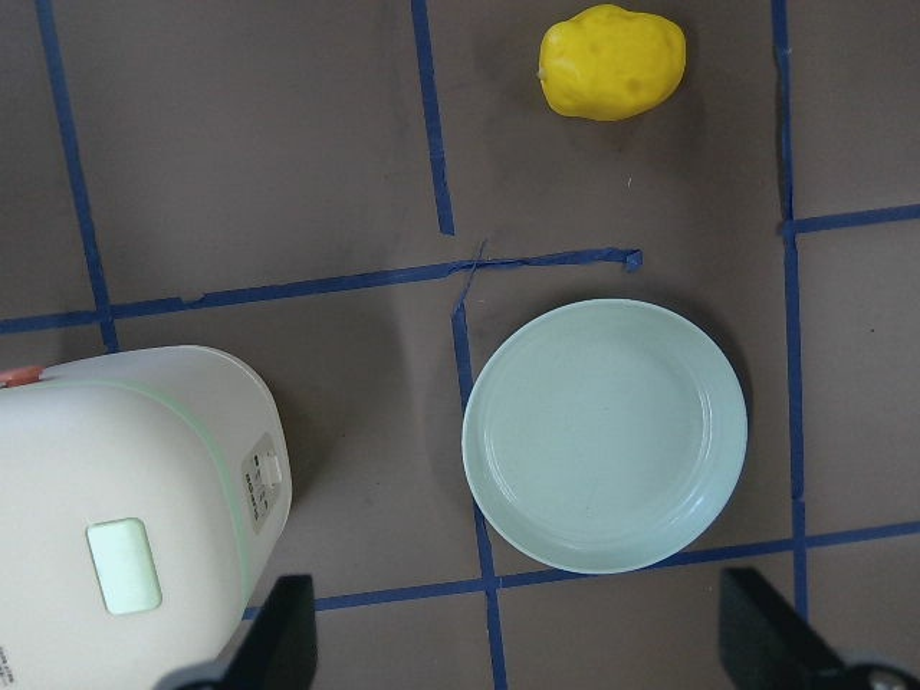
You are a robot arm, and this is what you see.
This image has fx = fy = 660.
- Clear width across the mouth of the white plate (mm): 187
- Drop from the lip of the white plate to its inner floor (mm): 14
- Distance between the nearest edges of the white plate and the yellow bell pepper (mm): 116
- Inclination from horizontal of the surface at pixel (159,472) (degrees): 33
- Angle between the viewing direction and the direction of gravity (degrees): 10
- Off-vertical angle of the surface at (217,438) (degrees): 2
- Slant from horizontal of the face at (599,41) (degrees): 10
